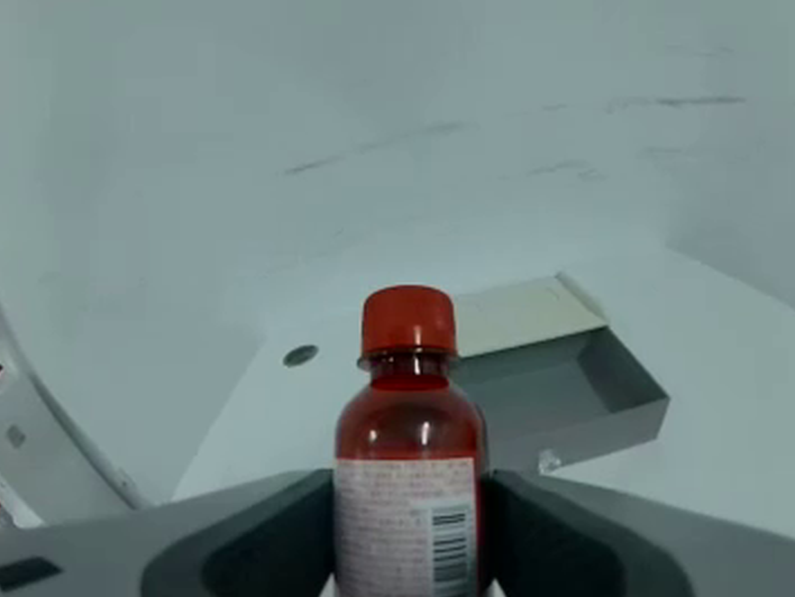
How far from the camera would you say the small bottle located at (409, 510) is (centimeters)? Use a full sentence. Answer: Measured from the camera, the small bottle located at (409, 510) is 7.3 centimeters away.
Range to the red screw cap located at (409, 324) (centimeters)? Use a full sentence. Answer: The camera sees the red screw cap located at (409, 324) at a depth of 9.5 centimeters.
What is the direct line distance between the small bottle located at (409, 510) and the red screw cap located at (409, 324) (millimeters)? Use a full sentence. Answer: The small bottle located at (409, 510) and the red screw cap located at (409, 324) sit about 49 millimeters from each other.
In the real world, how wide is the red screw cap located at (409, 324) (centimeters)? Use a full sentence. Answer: The estimated width of the red screw cap located at (409, 324) is 1.8 centimeters.
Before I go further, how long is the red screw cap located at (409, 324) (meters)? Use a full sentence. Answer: The longest side of the red screw cap located at (409, 324) is approximately 0.026 meters.
